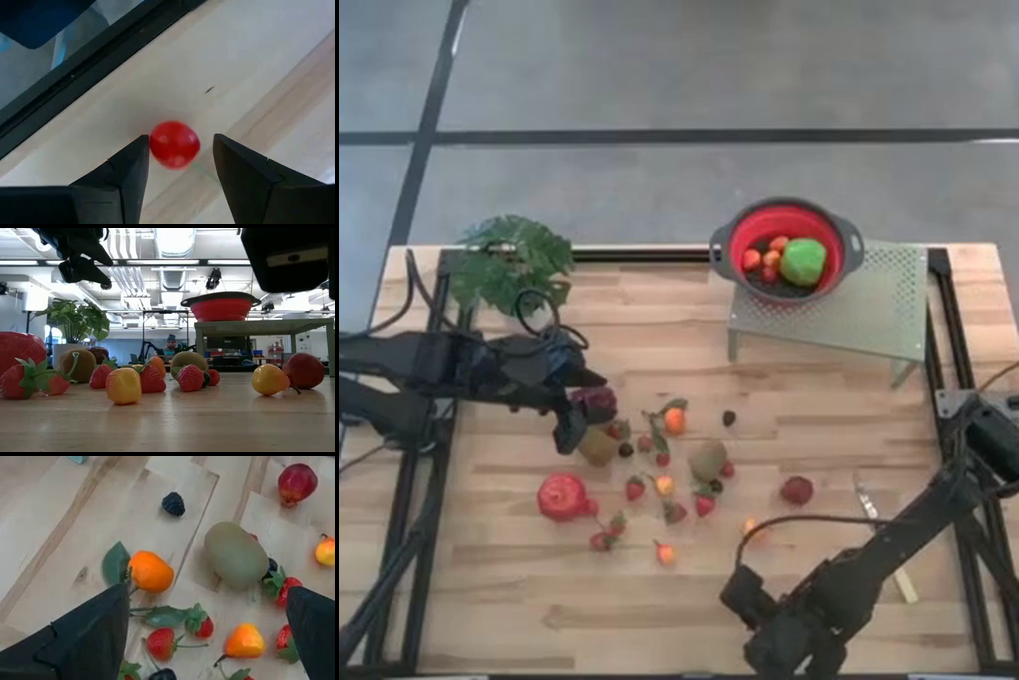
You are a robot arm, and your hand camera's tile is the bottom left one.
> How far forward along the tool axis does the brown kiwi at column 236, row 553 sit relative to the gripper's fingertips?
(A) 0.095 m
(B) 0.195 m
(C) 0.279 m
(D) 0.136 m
(B) 0.195 m
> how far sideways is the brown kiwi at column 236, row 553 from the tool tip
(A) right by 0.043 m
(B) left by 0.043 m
(A) right by 0.043 m
